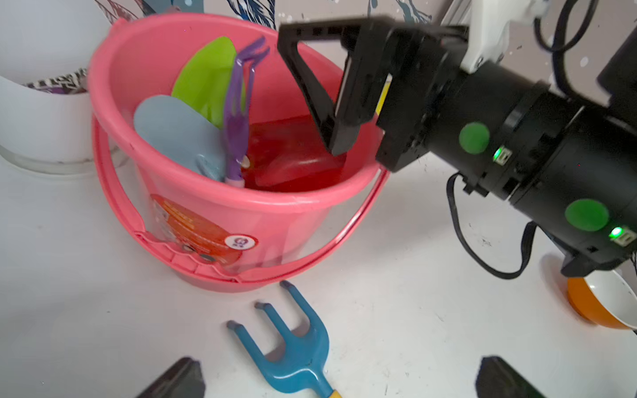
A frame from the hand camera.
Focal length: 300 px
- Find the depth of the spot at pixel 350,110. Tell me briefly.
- In this image, the depth of the spot at pixel 350,110 is roughly 14.5 cm.
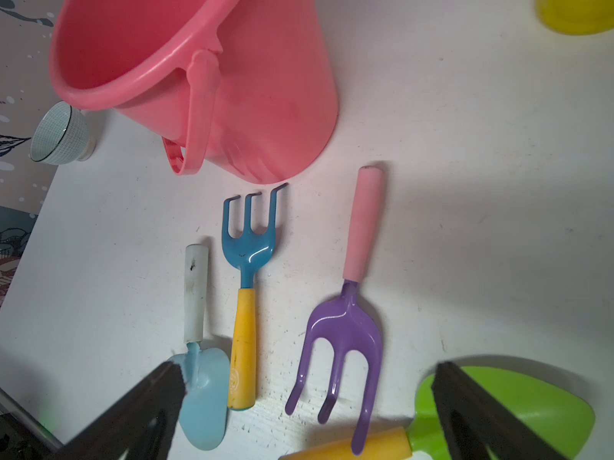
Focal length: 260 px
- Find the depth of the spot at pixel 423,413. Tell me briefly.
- In this image, the depth of the spot at pixel 423,413 is roughly 19.8 cm.
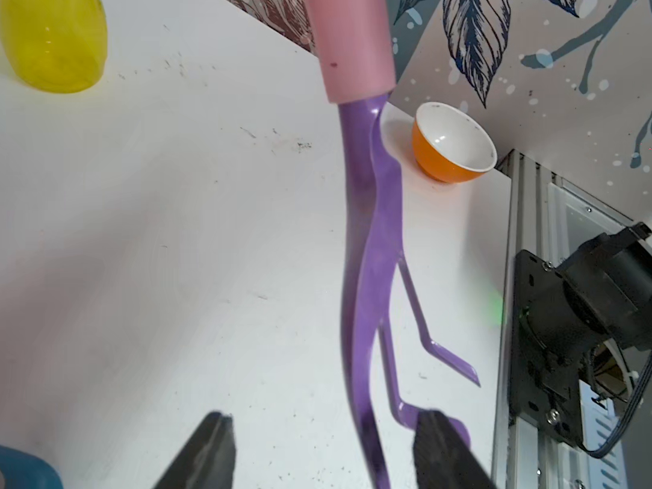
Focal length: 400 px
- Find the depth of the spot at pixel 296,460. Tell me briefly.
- In this image, the depth of the spot at pixel 296,460 is roughly 30.0 cm.
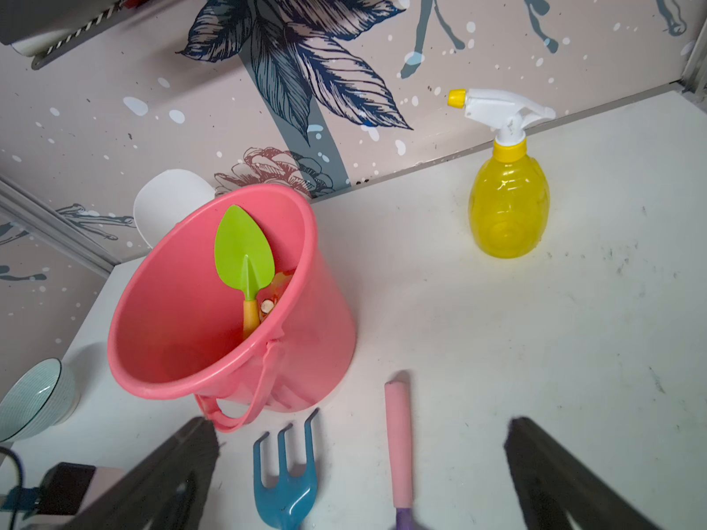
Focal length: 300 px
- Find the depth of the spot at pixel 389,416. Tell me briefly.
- In this image, the depth of the spot at pixel 389,416 is roughly 30.5 cm.
